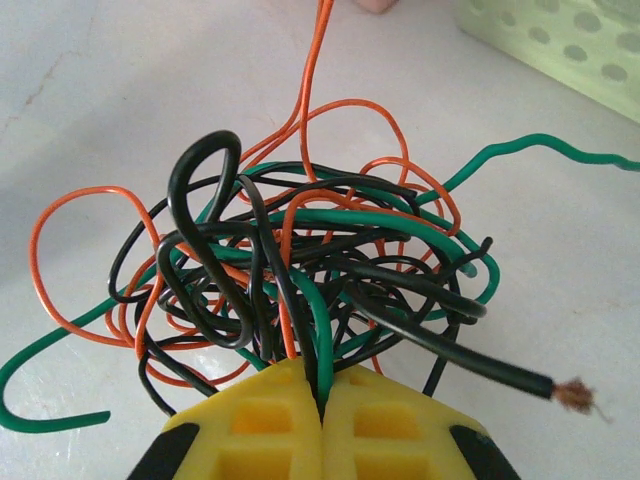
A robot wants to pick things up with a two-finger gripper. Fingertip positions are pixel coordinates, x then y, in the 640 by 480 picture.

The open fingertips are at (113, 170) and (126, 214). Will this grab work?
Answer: Yes

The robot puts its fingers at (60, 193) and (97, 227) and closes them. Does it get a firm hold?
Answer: Yes

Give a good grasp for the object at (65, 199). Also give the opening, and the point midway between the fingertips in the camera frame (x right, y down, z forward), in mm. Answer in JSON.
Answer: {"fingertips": [[89, 158], [104, 235]], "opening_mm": 55, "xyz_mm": [-128, -26, 225]}

